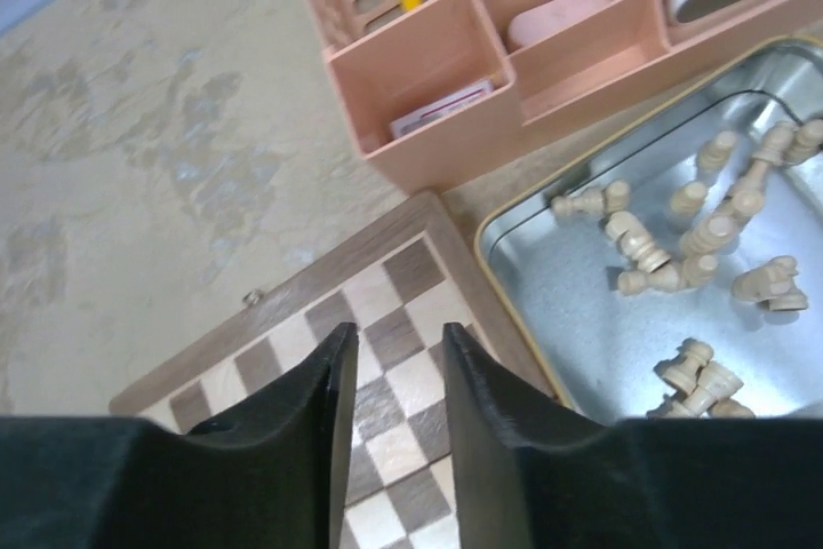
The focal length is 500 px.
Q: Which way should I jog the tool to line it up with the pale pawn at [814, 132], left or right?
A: Right
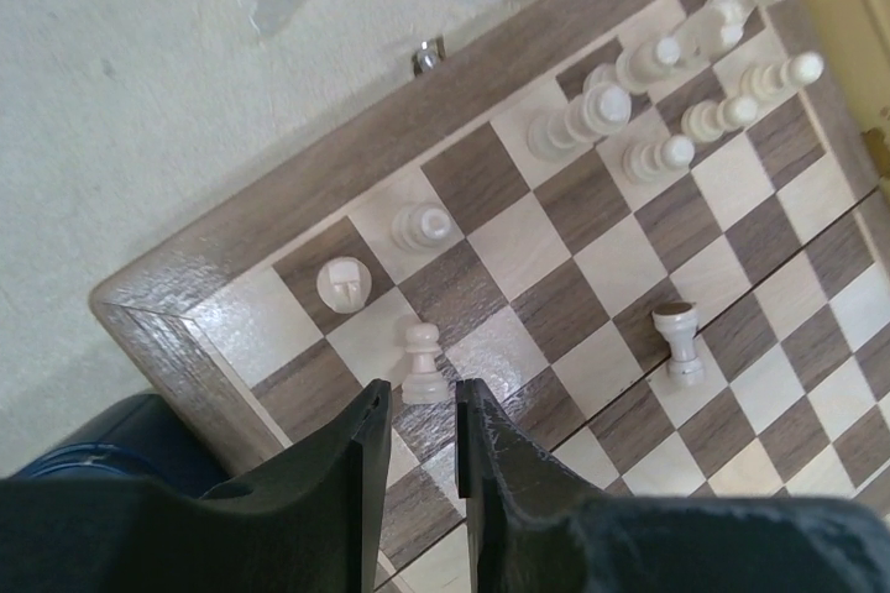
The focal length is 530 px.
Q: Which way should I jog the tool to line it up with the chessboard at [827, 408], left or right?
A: Right
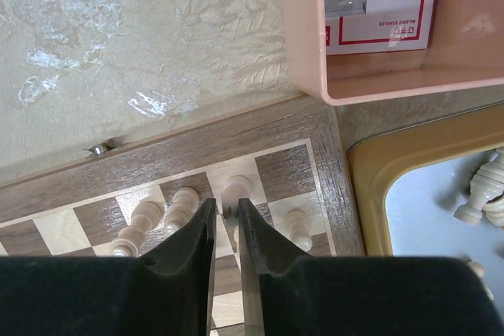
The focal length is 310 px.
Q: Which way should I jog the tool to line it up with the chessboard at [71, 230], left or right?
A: Left
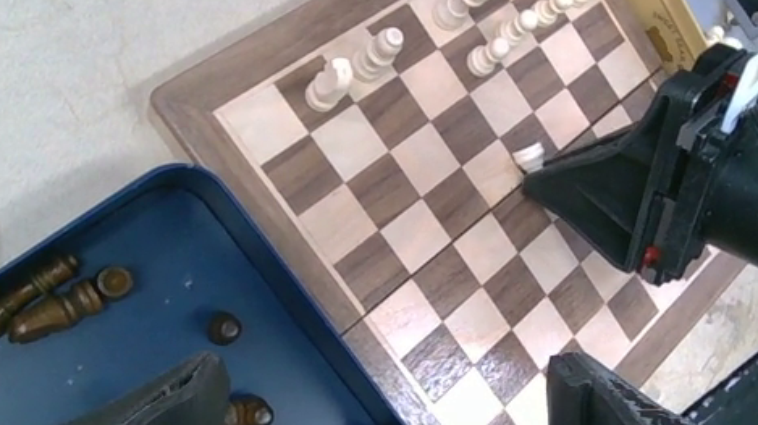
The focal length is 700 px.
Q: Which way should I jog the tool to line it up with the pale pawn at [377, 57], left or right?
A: Left
